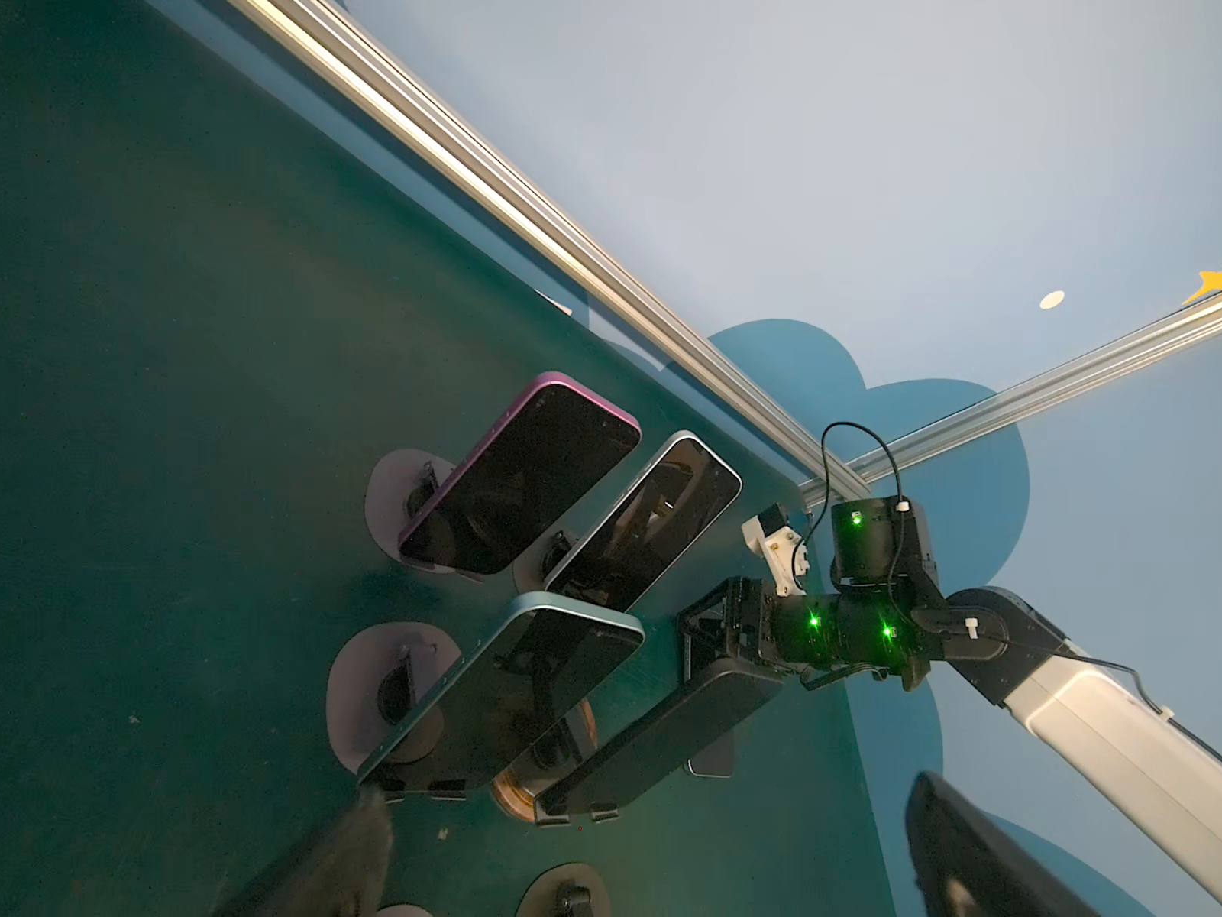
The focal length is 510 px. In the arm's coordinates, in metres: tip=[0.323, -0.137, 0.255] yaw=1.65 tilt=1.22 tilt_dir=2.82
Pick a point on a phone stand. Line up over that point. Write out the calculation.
Phone stand: pixel (393, 660)
Where the gripper would land: (241, 849)
Gap right in the picture ~ 0.044 m
Gap up in the picture ~ 0.090 m
Picture right, in the arm's axes = (cos(yaw), sin(yaw)) = (cos(1.65), sin(1.65)) = (-0.079, 0.997)
Picture up, in the arm's axes = (-sin(yaw), cos(yaw)) = (-0.997, -0.079)
Move = gap right * picture right + gap up * picture up = 0.044 * (-0.079, 0.997) + 0.090 * (-0.997, -0.079) = (-0.093, 0.037) m
New position = tip + move = (0.323, -0.137) + (-0.093, 0.037) = (0.230, -0.100) m
Length of the move = sqrt((-0.093)**2 + 0.037**2) = 0.100 m
Already lined up (within 0.02 m)? 0.100 >= 0.02, so no
